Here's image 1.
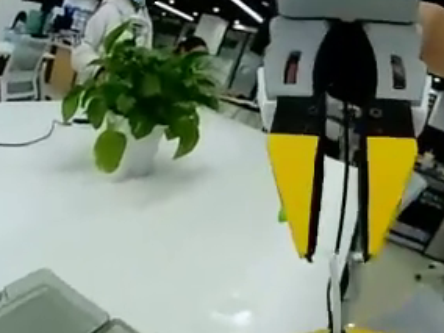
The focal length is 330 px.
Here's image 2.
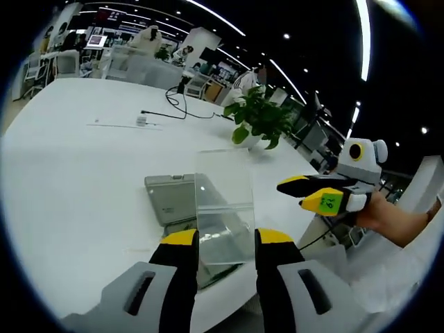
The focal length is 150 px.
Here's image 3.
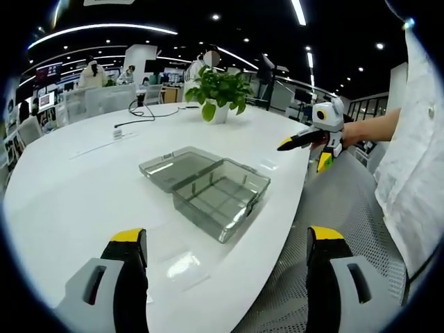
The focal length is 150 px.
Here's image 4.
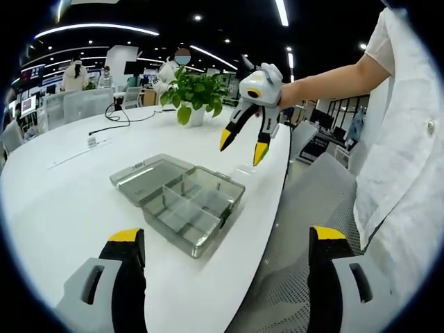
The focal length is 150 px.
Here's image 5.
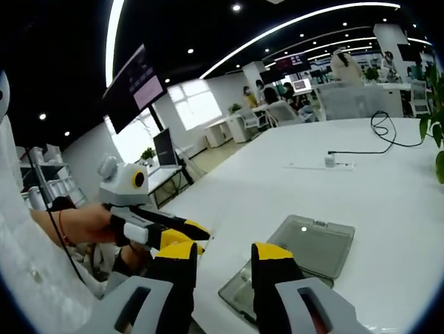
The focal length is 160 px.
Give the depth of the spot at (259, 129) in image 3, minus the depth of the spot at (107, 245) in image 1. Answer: 37 centimetres.
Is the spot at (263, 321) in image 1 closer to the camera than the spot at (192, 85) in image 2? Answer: Yep.
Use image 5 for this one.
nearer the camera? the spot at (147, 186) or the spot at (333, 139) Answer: The spot at (147, 186).
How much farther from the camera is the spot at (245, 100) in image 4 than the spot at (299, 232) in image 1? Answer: 19 centimetres.
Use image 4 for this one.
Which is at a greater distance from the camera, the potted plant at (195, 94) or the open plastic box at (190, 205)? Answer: The potted plant.
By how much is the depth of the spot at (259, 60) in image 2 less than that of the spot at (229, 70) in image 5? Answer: 129 centimetres.
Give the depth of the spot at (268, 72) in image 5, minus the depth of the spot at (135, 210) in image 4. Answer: 300 centimetres.
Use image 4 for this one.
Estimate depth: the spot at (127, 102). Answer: 216 centimetres.
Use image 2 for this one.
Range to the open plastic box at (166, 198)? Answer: 27 centimetres.
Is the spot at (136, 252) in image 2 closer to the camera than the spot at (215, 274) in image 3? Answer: Nope.
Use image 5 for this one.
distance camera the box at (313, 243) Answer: 24 centimetres.
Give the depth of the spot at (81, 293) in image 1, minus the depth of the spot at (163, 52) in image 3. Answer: -366 centimetres.
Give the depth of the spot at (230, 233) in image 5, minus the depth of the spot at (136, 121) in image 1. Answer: -26 centimetres.
